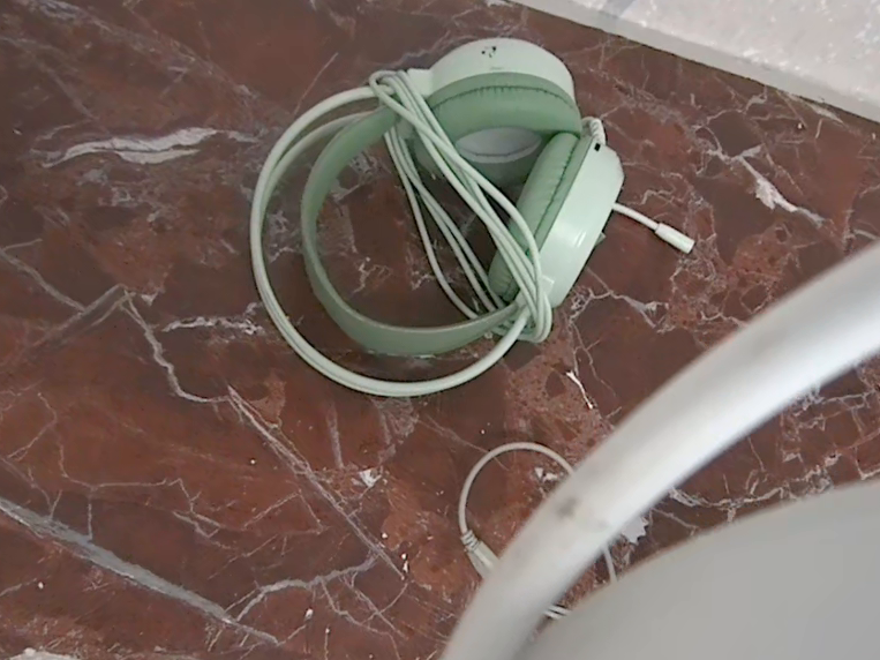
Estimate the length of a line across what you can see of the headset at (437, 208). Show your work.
Actual size ~ 16.8 cm
Edges: (363, 86), (518, 340)
Size in pixels = sqrt((518 - 363)**2 + (340 - 86)**2) = 298 px
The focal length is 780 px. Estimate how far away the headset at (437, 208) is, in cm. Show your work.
Distance from the camera = focal length * actual size / size in pixels = 780 * 16.8 / 298 = 44.0 cm
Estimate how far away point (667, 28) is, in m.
0.646
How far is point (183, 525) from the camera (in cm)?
41.2
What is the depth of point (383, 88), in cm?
45.6
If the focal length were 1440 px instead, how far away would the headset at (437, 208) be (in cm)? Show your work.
Distance from the camera = focal length * actual size / size in pixels = 1440 * 16.8 / 298 = 81.2 cm
